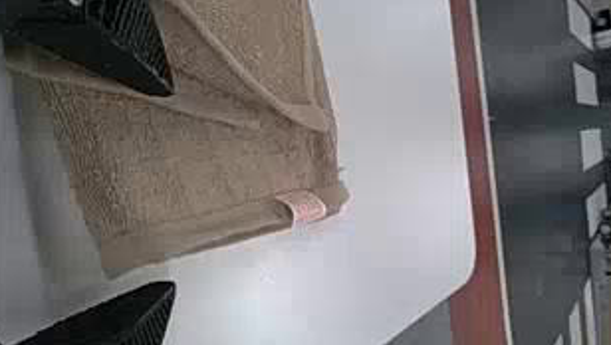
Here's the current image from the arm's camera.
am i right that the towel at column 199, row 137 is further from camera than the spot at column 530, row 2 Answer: No.
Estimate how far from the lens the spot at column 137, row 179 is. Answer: 23cm.
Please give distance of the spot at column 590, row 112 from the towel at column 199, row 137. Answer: 752cm.
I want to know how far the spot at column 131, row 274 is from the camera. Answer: 23cm.
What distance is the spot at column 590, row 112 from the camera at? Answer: 628cm.
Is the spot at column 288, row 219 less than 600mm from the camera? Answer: Yes.
